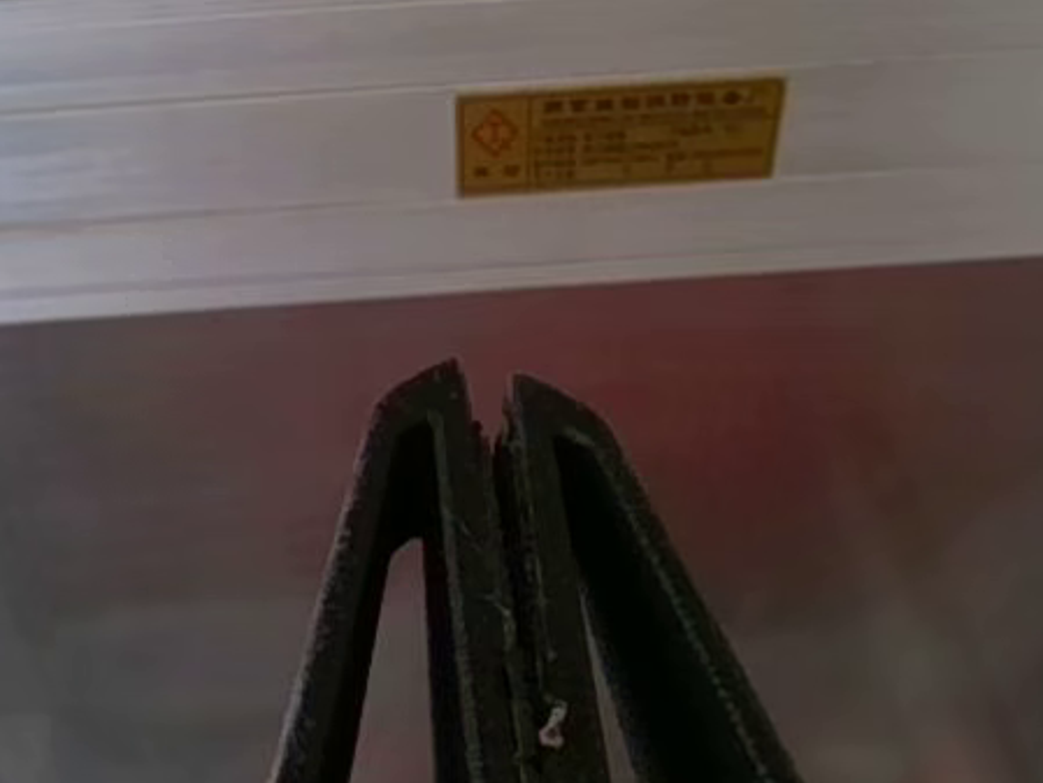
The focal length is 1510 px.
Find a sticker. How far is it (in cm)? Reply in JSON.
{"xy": [679, 128], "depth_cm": 41.8}
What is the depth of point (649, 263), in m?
0.450
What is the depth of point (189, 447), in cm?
51.2
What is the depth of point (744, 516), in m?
0.537
